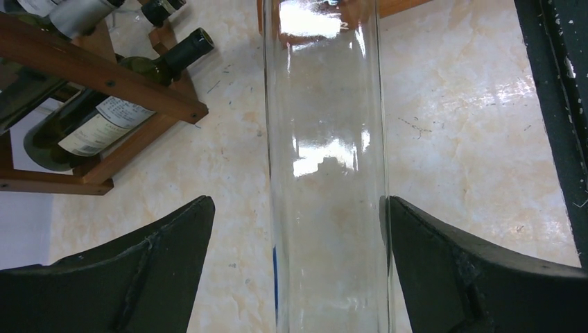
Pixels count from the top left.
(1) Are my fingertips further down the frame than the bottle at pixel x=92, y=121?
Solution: yes
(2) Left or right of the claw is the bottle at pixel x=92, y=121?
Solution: left
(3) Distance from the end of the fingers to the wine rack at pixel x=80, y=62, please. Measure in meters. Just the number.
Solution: 0.243
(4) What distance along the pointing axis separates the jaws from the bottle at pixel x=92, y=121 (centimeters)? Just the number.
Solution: 20.7
